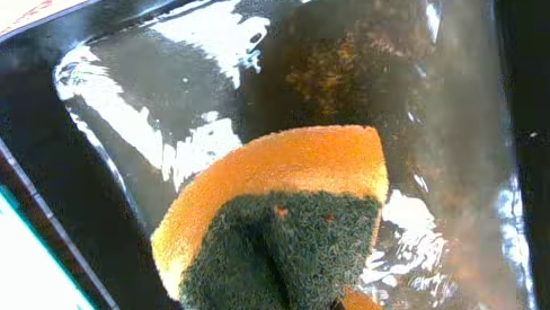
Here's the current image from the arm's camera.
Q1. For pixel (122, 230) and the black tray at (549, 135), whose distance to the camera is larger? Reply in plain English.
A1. Of the two, pixel (122, 230) and the black tray at (549, 135), the farther is pixel (122, 230).

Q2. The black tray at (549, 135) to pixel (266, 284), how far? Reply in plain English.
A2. Pixel (266, 284) lies at a distance from the black tray at (549, 135) of about 13 cm.

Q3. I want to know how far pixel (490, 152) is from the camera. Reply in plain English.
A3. Relative to the camera, pixel (490, 152) sits at a depth of 16 cm.

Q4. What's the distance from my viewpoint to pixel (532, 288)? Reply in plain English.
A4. From the viewpoint of this photo, pixel (532, 288) is 18 cm away.

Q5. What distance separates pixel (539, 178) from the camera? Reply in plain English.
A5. The z-distance from the camera to pixel (539, 178) is 15 cm.

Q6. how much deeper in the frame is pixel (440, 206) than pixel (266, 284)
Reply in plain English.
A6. How much farther pixel (440, 206) is than pixel (266, 284) from the camera: 10 cm.

